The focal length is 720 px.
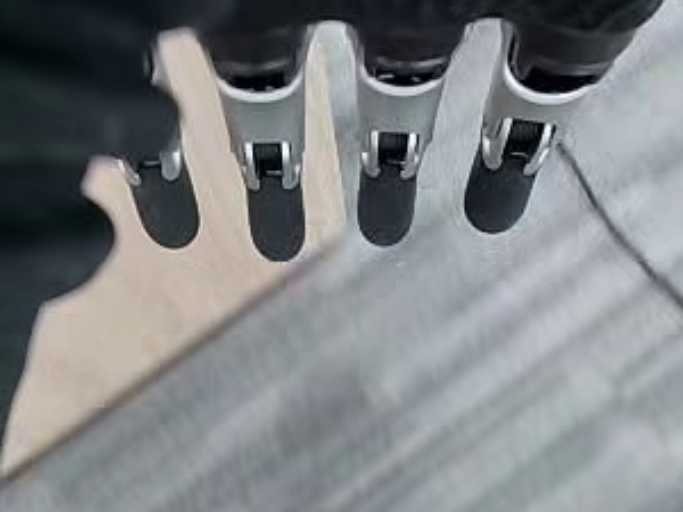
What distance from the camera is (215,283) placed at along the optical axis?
22.55 inches

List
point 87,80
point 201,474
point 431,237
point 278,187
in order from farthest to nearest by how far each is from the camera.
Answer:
point 431,237 → point 201,474 → point 278,187 → point 87,80

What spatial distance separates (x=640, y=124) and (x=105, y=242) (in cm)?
73.2

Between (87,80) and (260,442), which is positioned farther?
(260,442)

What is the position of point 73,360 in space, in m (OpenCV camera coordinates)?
(-0.201, 0.076, 0.518)

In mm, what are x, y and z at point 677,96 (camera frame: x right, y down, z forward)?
(301, -137, 742)

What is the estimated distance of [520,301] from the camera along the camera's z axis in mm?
674

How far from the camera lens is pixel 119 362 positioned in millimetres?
572

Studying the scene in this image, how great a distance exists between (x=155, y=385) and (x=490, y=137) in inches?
21.26

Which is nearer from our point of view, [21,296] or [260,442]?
[21,296]

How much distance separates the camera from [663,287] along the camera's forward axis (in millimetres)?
680

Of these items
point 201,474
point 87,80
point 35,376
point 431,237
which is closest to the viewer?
point 87,80

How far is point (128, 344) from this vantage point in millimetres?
562

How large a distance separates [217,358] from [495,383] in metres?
0.251

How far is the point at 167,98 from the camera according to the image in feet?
0.251

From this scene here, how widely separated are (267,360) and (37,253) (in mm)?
597

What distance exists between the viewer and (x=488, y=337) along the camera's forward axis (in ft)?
2.173

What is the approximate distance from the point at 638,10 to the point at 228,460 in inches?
22.60

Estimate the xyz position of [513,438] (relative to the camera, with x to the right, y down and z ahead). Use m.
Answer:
(0.150, 0.159, 0.632)

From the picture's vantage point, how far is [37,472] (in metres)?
0.611

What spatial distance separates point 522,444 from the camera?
630 millimetres

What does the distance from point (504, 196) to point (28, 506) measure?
583mm

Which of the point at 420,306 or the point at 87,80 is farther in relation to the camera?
the point at 420,306
